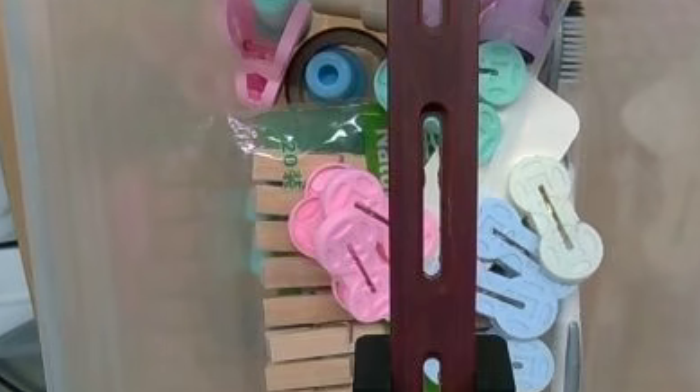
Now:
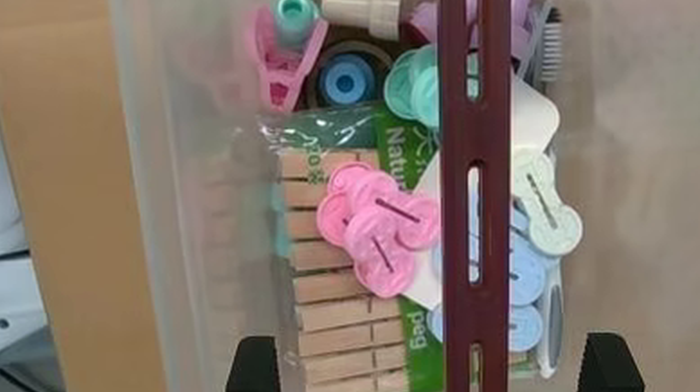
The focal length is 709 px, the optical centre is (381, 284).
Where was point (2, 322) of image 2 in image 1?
out of view
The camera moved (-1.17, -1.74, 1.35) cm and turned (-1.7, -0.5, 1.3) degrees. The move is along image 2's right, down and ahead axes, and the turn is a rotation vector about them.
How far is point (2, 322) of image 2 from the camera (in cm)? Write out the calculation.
In image 1: out of view, so can't triangulate
Estimated depth ≈ 63.0 cm
